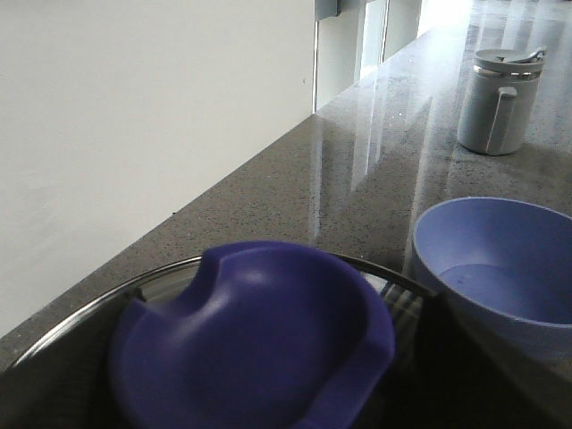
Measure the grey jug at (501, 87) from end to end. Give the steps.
Actual size ≈ 14.2 cm
Edges: (485, 153), (511, 50)
Size in the image = √((511 - 485)² + (153 - 50)²) = 106 px
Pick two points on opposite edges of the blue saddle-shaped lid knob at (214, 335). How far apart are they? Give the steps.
Actual size ≈ 5.8 cm
Edges: (114, 335), (393, 335)
Size in the image = 393 - 114 = 279 px
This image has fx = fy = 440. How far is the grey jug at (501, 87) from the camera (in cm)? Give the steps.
Depth = focal length × actual size / size in the image = 440 × 14.2 / 106 = 58.9 cm
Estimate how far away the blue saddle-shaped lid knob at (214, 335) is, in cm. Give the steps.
Depth = focal length × actual size / size in the image = 440 × 5.8 / 279 = 9.1 cm
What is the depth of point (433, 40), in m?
1.245
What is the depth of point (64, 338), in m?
0.086
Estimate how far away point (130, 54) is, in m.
0.377
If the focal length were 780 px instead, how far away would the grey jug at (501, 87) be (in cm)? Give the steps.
Depth = focal length × actual size / size in the image = 780 × 14.2 / 106 = 104.5 cm
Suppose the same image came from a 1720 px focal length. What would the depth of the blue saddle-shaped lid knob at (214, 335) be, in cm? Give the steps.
Depth = focal length × actual size / size in the image = 1720 × 5.8 / 279 = 35.8 cm
